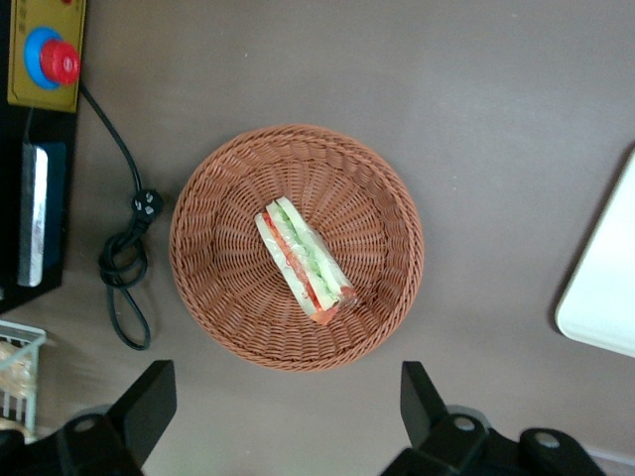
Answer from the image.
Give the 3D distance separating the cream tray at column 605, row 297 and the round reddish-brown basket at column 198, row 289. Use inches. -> 20.2 inches
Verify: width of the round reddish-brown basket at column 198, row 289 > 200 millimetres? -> Yes
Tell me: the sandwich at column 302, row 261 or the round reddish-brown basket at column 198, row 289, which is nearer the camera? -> The sandwich
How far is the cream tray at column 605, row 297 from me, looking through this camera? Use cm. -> 48.6 centimetres
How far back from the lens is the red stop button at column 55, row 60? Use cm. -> 38.3 centimetres
